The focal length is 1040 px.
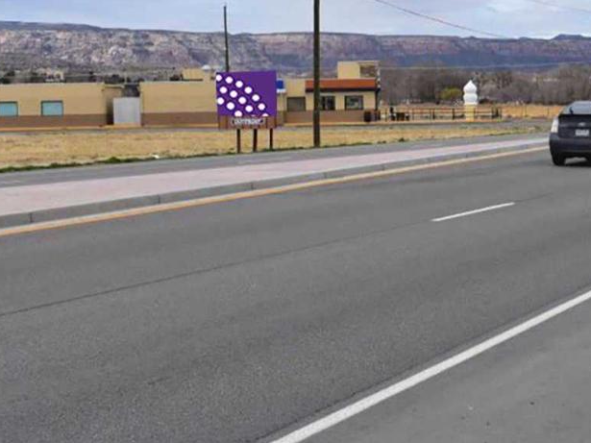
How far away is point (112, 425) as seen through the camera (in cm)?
596

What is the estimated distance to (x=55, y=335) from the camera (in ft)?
26.7

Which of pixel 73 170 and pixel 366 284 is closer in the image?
pixel 366 284

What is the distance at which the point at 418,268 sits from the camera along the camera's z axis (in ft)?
35.8

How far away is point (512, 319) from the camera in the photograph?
8.50 m

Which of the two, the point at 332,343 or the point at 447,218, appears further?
the point at 447,218

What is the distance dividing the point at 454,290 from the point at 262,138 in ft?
168

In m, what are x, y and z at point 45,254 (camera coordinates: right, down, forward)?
(-2.85, 0.37, 12.15)

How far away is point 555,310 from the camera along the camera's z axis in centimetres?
877

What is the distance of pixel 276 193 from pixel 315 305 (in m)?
10.1

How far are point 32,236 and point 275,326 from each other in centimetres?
623

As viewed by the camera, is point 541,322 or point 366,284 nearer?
point 541,322

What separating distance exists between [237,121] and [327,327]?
29657 mm

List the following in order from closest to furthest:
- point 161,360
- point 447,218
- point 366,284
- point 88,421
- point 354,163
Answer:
point 88,421 < point 161,360 < point 366,284 < point 447,218 < point 354,163

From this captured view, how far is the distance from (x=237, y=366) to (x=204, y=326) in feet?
4.17

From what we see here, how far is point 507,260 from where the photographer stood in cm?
1133

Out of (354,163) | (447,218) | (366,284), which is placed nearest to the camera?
(366,284)

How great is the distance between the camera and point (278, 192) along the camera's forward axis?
19.3 m

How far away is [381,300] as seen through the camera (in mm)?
9283

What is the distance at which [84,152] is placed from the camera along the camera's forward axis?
5006 centimetres

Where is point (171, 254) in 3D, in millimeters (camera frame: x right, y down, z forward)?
(-1418, 374, 12066)

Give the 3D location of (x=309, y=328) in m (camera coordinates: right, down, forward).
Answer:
(0.12, 0.84, 8.25)

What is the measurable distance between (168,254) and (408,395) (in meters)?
6.09
